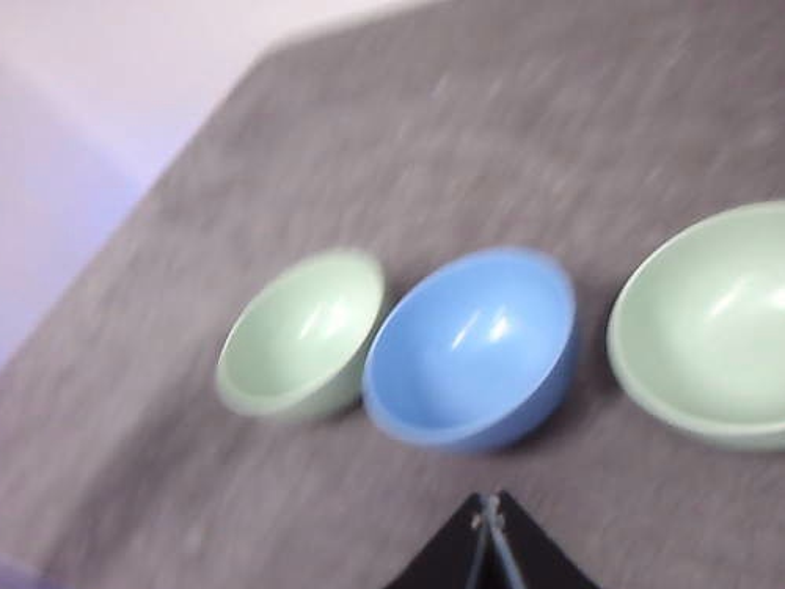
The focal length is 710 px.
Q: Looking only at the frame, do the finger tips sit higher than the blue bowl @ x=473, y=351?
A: no
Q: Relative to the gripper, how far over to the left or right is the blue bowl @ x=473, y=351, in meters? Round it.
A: left by 0.01
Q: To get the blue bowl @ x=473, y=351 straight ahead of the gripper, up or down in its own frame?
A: down
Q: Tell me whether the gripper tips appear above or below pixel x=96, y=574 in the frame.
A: above
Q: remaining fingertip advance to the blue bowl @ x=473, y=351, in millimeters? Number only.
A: 328
